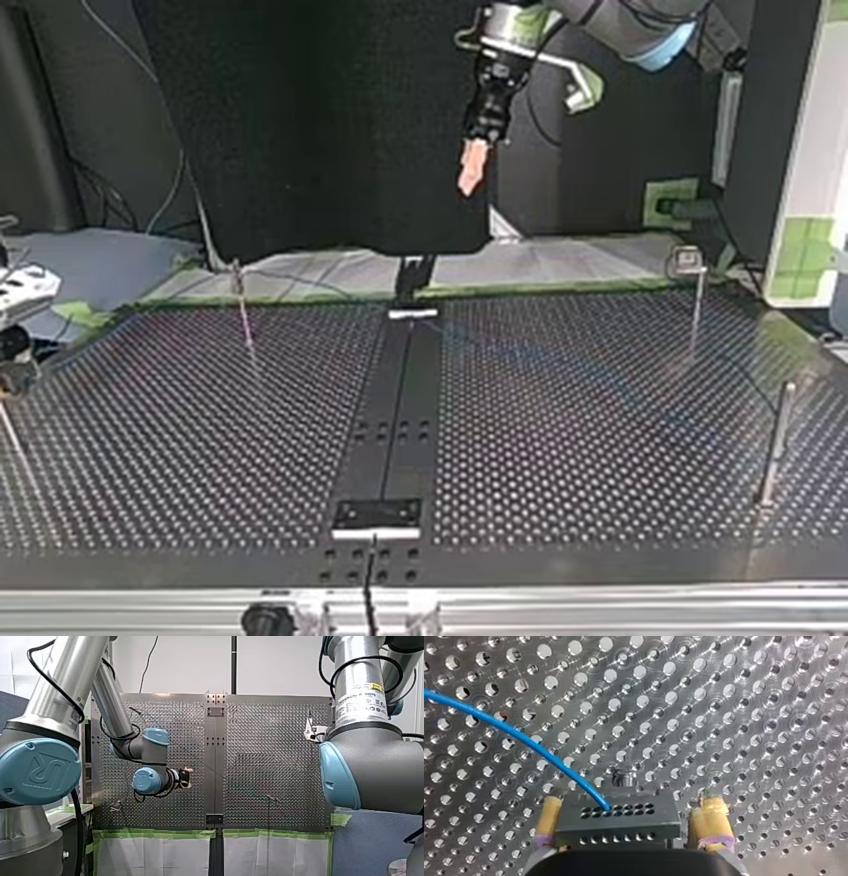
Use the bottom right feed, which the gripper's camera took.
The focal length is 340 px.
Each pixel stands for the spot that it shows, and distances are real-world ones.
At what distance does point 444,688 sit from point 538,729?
0.065 metres

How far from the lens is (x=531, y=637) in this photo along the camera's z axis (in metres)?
0.214

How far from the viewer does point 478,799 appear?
0.261 meters

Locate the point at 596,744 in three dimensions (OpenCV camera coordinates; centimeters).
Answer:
(-2.8, -0.8, 24.7)

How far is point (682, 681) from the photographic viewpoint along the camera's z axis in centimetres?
23.2

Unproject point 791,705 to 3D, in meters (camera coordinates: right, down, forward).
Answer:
(0.109, -0.036, 0.241)

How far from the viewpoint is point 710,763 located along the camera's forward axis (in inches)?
10.13

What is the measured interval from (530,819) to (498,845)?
0.039 meters

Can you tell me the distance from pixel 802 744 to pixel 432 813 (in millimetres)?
288

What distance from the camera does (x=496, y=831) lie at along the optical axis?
0.899 feet

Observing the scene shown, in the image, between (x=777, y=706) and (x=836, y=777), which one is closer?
(x=777, y=706)

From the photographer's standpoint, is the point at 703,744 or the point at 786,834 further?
the point at 786,834

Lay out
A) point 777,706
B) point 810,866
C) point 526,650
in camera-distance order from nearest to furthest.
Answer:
point 526,650
point 777,706
point 810,866

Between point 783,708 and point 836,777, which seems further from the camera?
point 836,777

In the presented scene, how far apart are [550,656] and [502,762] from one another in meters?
0.087

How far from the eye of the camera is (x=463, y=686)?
0.225 meters

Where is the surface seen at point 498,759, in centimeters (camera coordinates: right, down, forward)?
(-10.1, 0.3, 24.9)

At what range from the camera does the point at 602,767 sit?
255mm

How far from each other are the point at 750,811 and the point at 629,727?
4.83 inches

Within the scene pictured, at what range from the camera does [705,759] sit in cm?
25.6

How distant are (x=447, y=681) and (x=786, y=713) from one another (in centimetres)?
23.3

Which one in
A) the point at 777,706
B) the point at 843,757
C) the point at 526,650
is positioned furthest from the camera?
the point at 843,757

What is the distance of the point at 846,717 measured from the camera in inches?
9.74
